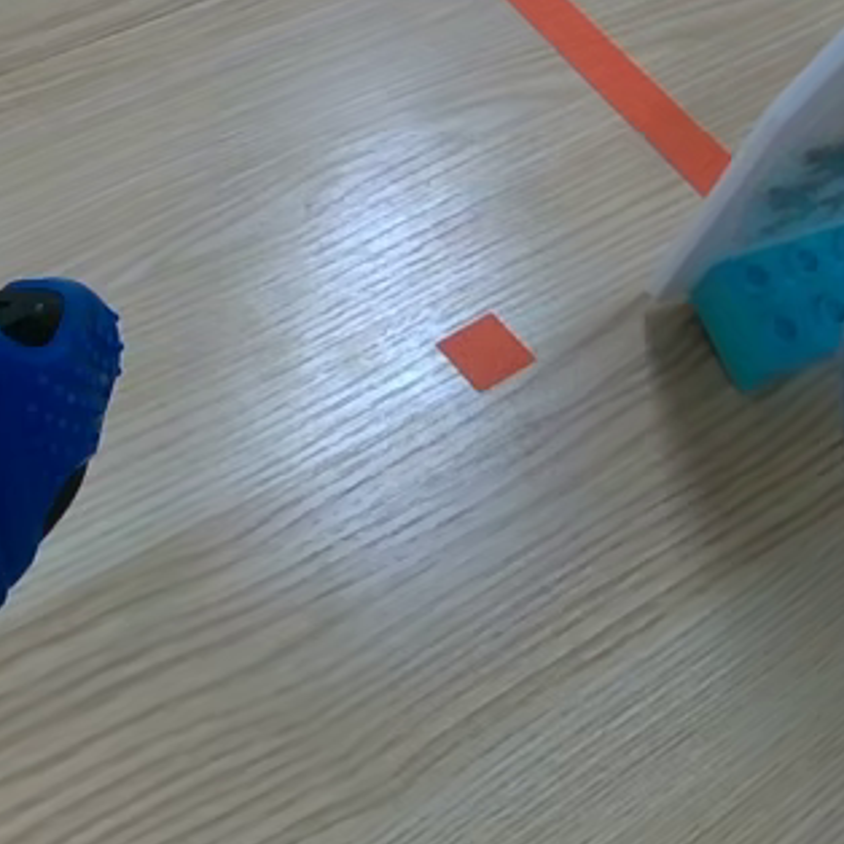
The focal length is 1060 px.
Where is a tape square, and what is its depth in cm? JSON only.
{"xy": [482, 350], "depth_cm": 28.3}
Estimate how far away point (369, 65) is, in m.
0.341
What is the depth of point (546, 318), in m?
0.290
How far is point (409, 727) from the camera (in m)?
0.229
